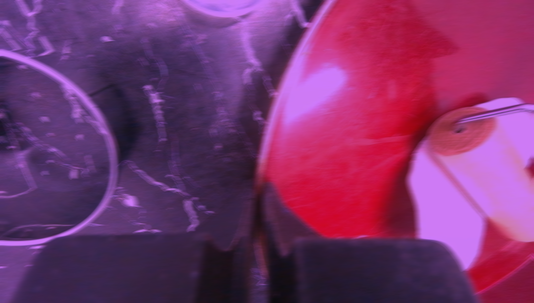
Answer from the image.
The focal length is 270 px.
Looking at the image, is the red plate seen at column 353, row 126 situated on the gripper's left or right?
right
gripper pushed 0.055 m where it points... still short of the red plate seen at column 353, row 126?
no
